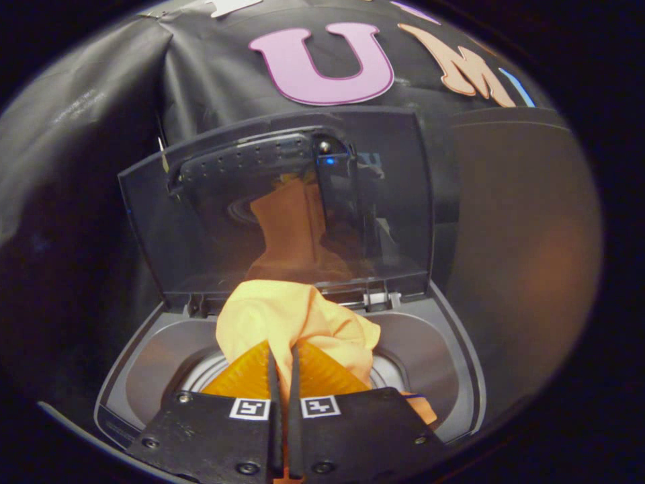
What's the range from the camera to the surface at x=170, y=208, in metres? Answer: around 0.208 m
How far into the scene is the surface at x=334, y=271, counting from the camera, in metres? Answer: around 0.251 m
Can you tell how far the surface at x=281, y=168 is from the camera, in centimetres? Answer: around 19.7 cm
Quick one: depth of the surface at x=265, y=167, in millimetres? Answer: around 194 mm
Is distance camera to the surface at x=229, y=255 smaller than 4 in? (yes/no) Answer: no
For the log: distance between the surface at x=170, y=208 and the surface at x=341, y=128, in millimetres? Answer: around 210 mm
